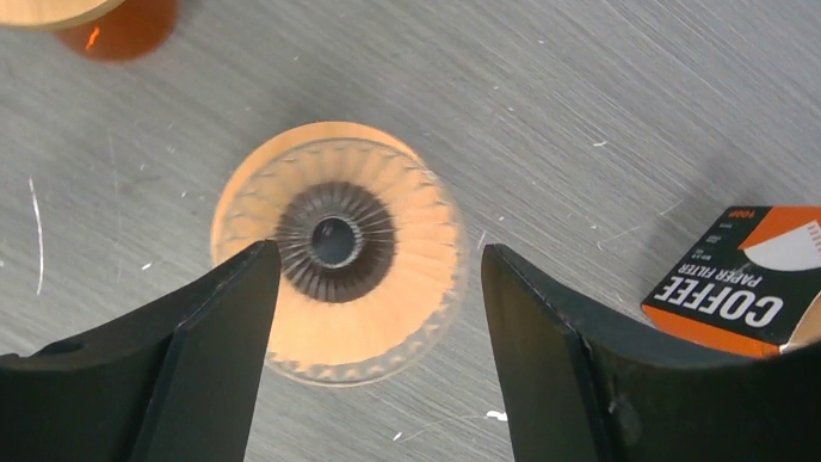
Query: How far are the pincers' tips from the orange filter box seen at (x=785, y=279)?
Result: 36.2 cm
Query: How far do I shift left or right to line up with the round wooden collar seen at (x=335, y=182)?
Result: 2.2 cm to the left
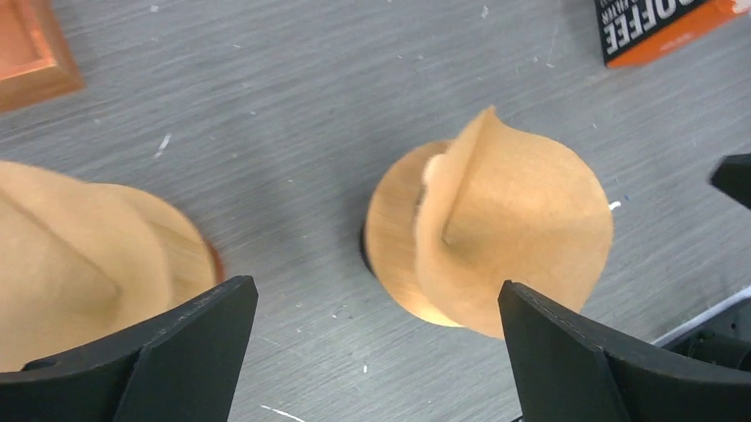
Query: How far are the pincers' tips from the orange box seen at (x=647, y=27)?
Result: 42.4 cm
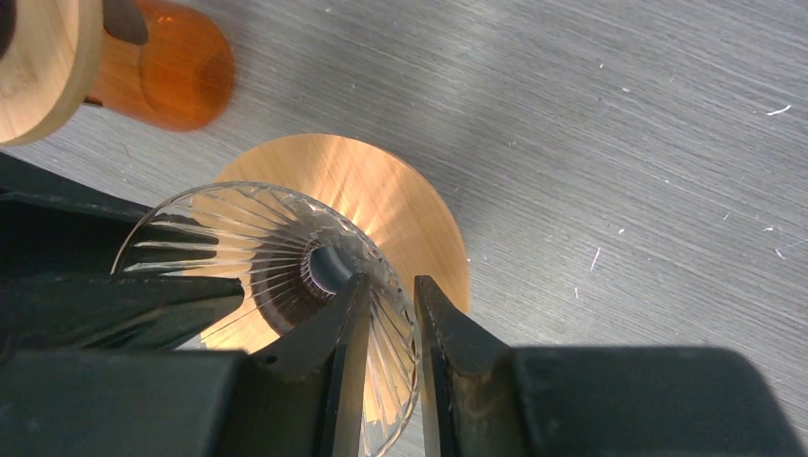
Query: How far are the pincers' tips from the round wooden collar seen at (x=49, y=62)?
Result: 17.2 cm
